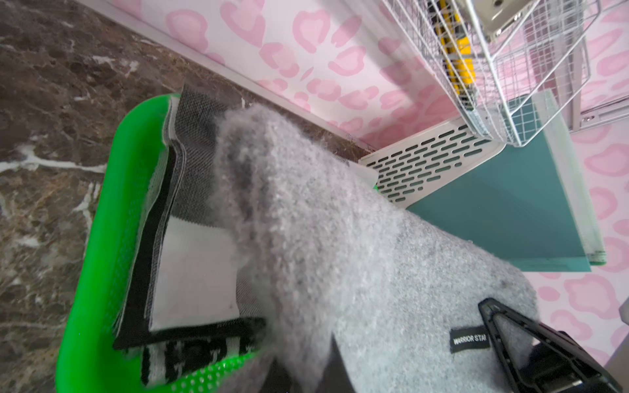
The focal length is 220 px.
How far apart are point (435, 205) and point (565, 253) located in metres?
0.161

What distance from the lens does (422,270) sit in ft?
0.608

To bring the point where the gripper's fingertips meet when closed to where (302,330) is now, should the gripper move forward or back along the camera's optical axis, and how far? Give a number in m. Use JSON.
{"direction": "back", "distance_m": 0.023}

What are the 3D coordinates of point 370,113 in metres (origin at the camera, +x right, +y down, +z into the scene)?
(0.139, -0.175, 0.498)

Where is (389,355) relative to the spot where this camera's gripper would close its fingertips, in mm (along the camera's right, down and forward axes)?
(57, 55, 60)

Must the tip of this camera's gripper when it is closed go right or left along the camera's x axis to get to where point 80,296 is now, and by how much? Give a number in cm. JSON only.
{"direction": "left", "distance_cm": 14.3}

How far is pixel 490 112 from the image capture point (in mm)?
270

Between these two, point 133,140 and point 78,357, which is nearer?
point 78,357

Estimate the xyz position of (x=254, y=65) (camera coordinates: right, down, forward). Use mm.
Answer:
(-89, -201, 365)

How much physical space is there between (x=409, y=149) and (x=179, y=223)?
0.425 meters

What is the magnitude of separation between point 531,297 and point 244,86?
0.460 metres

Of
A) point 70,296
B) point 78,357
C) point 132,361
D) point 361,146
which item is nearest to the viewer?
point 78,357

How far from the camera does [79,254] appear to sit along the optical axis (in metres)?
0.210

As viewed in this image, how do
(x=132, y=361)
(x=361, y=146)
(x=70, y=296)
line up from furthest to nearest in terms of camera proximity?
(x=361, y=146) > (x=70, y=296) > (x=132, y=361)

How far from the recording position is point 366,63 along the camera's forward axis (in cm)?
38.0

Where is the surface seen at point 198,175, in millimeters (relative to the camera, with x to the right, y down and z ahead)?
(-97, -16, 194)

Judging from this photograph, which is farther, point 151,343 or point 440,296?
point 440,296

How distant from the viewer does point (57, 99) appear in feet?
0.742

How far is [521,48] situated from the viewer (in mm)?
343

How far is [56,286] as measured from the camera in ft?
0.647

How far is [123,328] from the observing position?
0.526ft

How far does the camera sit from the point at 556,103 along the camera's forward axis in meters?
0.304

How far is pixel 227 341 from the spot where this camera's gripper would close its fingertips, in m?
0.174

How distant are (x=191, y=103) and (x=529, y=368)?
377mm

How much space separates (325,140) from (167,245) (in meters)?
0.364

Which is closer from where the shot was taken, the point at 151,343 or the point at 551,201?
the point at 151,343

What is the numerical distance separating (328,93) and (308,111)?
6.1cm
